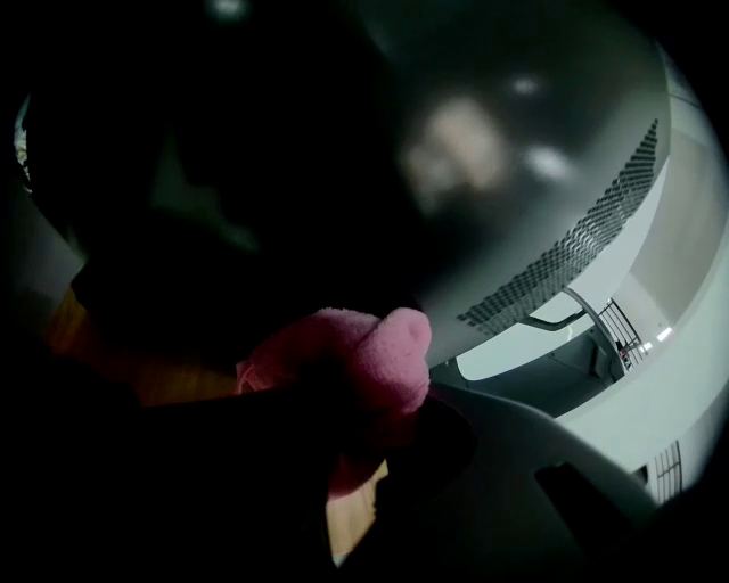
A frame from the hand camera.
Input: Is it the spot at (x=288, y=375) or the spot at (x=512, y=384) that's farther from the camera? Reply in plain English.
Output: The farther one is the spot at (x=512, y=384).
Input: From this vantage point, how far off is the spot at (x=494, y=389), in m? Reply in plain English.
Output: Close to 0.689 m.
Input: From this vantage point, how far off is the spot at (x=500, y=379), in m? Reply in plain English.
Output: Approximately 0.696 m.
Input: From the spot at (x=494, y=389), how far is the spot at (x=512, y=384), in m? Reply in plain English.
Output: About 0.094 m, straight-line.
